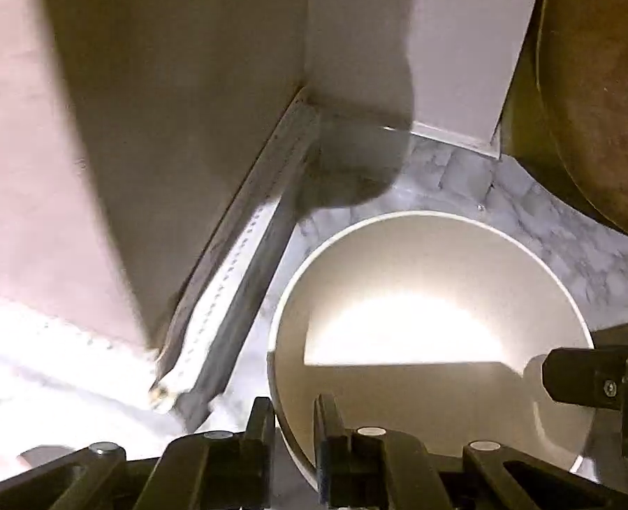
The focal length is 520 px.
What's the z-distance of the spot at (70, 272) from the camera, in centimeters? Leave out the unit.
19.5

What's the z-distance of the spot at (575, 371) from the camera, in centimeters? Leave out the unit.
15.7

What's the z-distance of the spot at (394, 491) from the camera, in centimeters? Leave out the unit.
7.6

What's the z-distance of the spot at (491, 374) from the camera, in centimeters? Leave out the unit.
19.4

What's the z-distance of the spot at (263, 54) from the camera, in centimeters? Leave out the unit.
27.8

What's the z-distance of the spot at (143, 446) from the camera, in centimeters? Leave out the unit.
27.5

